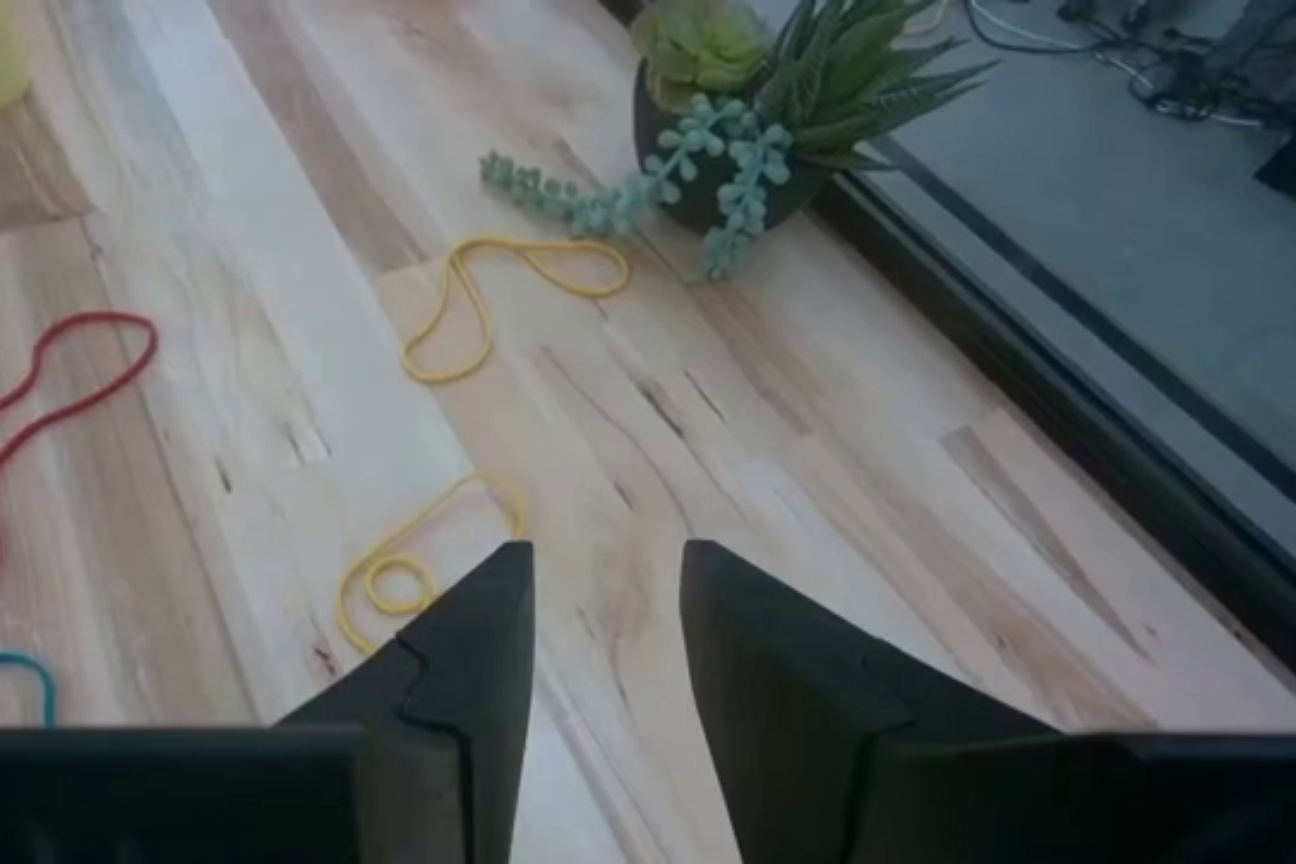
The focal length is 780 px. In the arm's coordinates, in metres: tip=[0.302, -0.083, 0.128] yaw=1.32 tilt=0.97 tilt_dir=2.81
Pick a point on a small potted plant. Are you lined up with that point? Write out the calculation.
Small potted plant: pixel (759, 106)
Spot straight below the gripper: (513, 784)
Error right in the picture ~ 0.088 m
Error up in the picture ~ 0.241 m
Picture right, in the arm's axes = (cos(yaw), sin(yaw)) = (cos(1.32), sin(1.32)) = (0.248, 0.969)
Picture up, in the arm's axes = (-sin(yaw), cos(yaw)) = (-0.969, 0.248)
Move = error right * picture right + error up * picture up = 0.088 * (0.248, 0.969) + 0.241 * (-0.969, 0.248) = (-0.212, 0.145) m
Target = tip + move = (0.302, -0.083) + (-0.212, 0.145) = (0.090, 0.062) m
Length of the move = sqrt((-0.212)**2 + 0.145**2) = 0.257 m
Lined up (within 0.02 m)? 0.257 >= 0.02, so no
